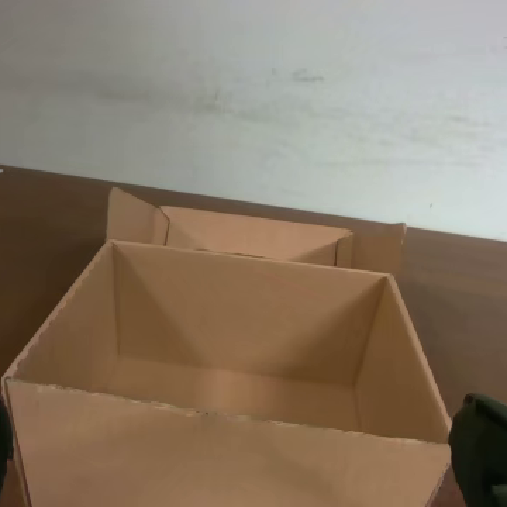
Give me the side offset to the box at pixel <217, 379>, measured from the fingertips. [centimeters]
Best guess: 1.7 centimeters to the left.
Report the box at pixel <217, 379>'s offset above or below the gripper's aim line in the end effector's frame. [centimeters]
Move the gripper 16.2 centimeters down.
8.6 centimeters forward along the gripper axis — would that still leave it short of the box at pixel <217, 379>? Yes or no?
yes
